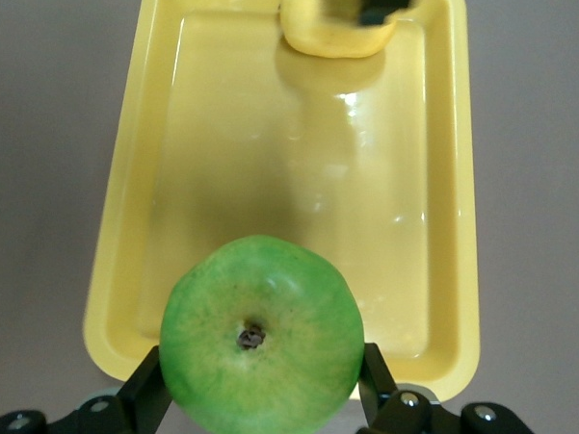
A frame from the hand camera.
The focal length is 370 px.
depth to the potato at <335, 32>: 29 centimetres
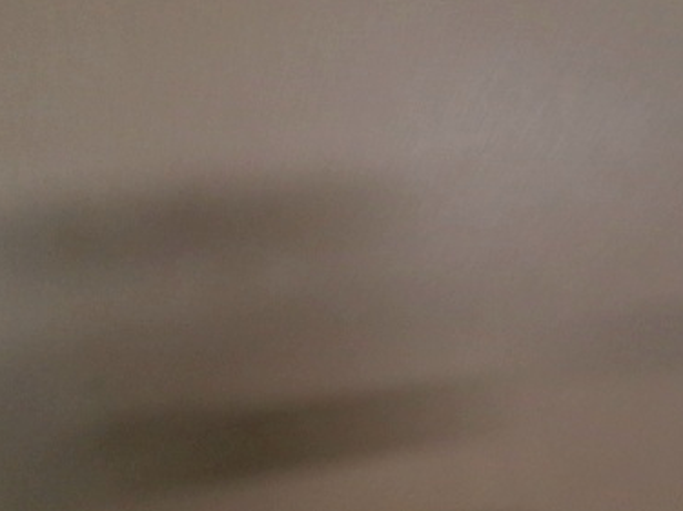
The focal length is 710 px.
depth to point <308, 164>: 29 centimetres
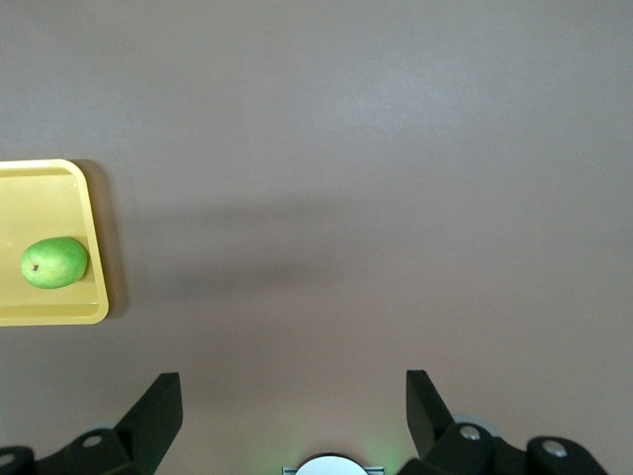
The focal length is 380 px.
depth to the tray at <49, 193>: 60 centimetres
